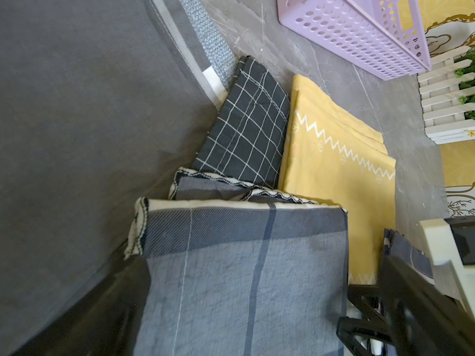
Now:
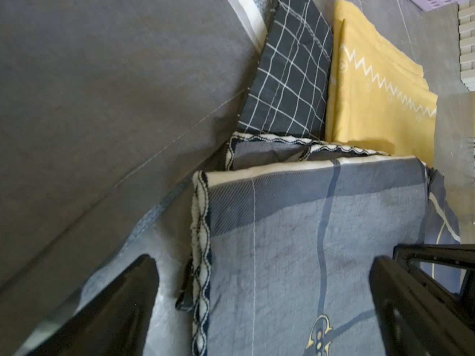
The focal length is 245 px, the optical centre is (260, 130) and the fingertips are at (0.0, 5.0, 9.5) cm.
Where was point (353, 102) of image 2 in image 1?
[304, 158]
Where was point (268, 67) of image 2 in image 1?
[227, 117]
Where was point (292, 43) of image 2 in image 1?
[250, 102]
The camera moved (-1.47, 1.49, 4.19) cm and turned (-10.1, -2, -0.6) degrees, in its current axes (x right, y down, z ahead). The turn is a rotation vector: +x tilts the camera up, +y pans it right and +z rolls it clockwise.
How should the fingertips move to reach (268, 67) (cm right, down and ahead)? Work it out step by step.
Same point in image 1: (227, 117)
Lens distortion: small, but non-square pixels can throw off triangulation
Depth: about 15.3 cm
Right of the camera: about 0.5 cm
Down from the camera: about -3.7 cm
From the fingertips = (right, down, depth) - fingertips = (0.5, -3.7, 15.3) - (0.0, 5.0, 9.5) = (0.5, -8.7, 5.8) cm
Between the fingers? no
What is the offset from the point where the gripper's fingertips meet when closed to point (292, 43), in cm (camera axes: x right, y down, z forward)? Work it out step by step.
Same point in image 1: (250, 102)
Lens distortion: small, but non-square pixels can throw off triangulation
Depth: about 16.6 cm
Right of the camera: about 2.2 cm
Down from the camera: about -5.6 cm
From the fingertips = (right, down, depth) - fingertips = (2.2, -5.6, 16.6) - (0.0, 5.0, 9.5) = (2.2, -10.6, 7.1) cm
Between the fingers? no
